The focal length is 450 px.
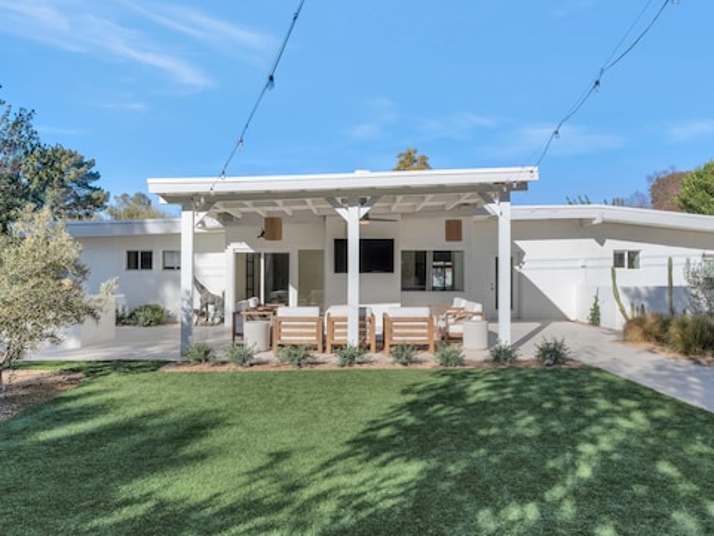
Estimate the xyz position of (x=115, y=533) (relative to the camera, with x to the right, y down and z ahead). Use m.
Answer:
(-1.33, 1.47, 2.52)

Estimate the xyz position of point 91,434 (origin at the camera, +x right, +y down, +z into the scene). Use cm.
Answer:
(-240, 151, 414)

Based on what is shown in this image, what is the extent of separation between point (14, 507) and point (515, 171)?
7129mm

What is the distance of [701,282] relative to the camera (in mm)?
9124

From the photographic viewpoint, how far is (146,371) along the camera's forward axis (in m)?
6.71

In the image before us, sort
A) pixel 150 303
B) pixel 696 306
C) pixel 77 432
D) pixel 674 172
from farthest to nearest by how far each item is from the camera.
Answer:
1. pixel 674 172
2. pixel 150 303
3. pixel 696 306
4. pixel 77 432

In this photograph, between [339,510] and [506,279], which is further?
[506,279]

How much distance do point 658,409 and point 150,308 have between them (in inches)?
468

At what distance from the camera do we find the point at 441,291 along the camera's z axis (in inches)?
509

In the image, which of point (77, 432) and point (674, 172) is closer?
point (77, 432)

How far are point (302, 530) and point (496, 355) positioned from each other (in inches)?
205

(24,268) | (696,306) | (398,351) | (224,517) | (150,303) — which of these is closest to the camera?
(224,517)

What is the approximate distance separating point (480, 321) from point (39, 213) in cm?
684

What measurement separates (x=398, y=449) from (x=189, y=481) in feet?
5.24

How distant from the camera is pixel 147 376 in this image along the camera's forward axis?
6402 millimetres

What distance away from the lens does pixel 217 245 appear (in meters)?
13.6

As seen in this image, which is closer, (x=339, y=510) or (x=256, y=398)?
(x=339, y=510)

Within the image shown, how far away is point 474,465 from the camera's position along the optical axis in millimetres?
3379

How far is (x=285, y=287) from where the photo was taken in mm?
13222

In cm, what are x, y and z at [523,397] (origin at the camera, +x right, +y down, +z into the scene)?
(191, 148, 515)

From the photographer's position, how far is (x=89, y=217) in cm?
3139

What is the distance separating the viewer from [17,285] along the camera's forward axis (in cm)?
508

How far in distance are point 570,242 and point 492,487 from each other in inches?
463
